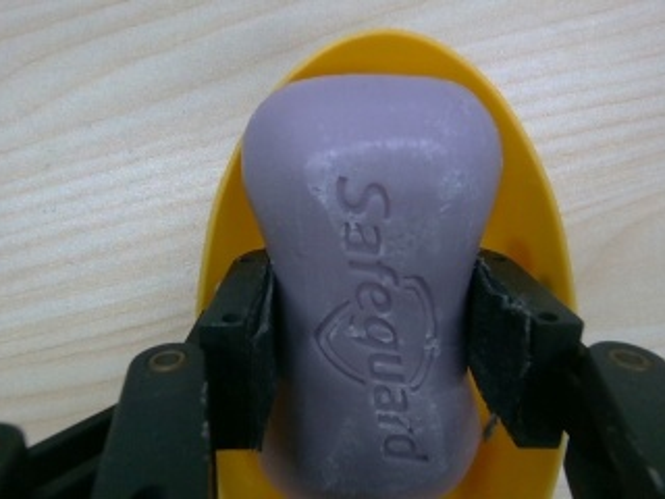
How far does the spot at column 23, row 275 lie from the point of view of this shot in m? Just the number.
0.144
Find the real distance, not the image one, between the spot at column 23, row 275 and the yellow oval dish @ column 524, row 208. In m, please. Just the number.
0.164
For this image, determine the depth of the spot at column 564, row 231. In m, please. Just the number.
0.148
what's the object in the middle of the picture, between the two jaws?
it's a bar of safeguard soap.
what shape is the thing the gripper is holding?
it's a rounded block that narrows in the middle, a bit like an hourglass.
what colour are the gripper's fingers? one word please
black
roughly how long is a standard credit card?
about 8.5 cm
